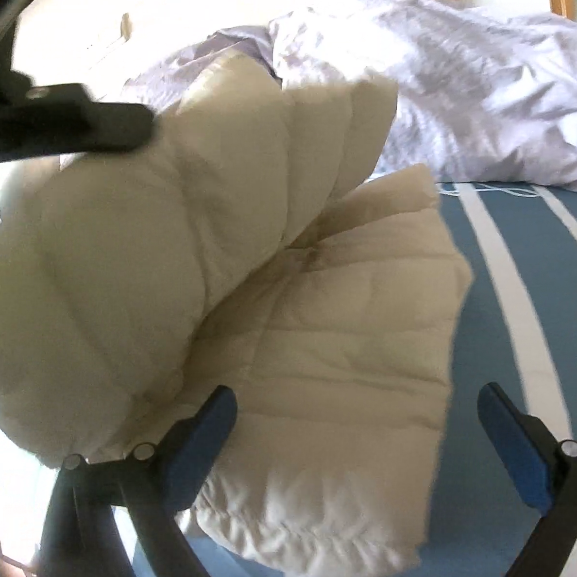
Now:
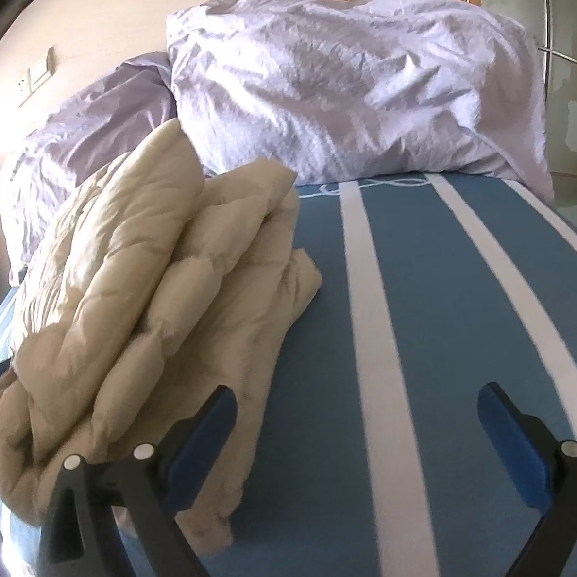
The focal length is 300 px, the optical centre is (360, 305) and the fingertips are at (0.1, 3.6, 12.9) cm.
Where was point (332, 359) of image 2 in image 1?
[497, 365]
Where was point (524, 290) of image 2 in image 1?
out of view
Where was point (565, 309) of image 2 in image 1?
out of view
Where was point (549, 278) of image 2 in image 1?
out of view
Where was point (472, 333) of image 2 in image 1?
out of view
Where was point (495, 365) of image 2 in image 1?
out of view
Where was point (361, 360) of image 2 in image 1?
[522, 369]
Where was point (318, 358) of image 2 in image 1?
[484, 363]
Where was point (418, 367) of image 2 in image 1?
[571, 378]
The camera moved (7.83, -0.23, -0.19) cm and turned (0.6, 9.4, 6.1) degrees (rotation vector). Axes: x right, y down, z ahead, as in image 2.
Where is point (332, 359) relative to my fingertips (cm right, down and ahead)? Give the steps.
Same point in image 1: (497, 365)
Lens distortion: too large to triangulate
Depth ≈ 18.6 cm
Right of the camera = (x - centre x) · depth / focal length = (332 - 360) · 18.6 / 300 = -1.7 cm
Down from the camera = (y - centre y) · depth / focal length = (359 - 305) · 18.6 / 300 = 3.3 cm
Offset = (right, down, depth) - fingertips = (-1.7, 3.3, 18.6) - (0.1, 3.6, 12.9) = (-1.8, -0.3, 5.7) cm
Would the fingertips close on that exact spot? no
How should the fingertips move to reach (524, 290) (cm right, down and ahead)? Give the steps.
Same point in image 1: out of view, so can't triangulate
Depth ≈ 22.0 cm
Right of the camera ≈ 13.4 cm
Down from the camera ≈ -1.3 cm
Offset = (right, down, depth) - fingertips = (13.4, -1.3, 22.0) - (0.1, 3.6, 12.9) = (13.3, -4.9, 9.1) cm
Would the fingertips close on that exact spot? no
